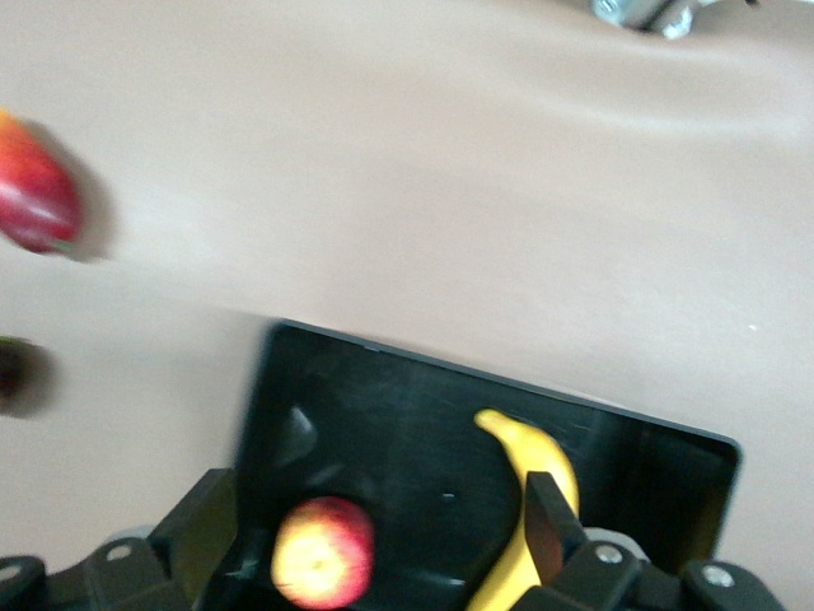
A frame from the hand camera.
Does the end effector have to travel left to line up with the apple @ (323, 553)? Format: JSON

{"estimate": true}

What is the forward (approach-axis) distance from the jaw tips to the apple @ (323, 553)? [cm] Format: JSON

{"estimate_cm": 17.1}

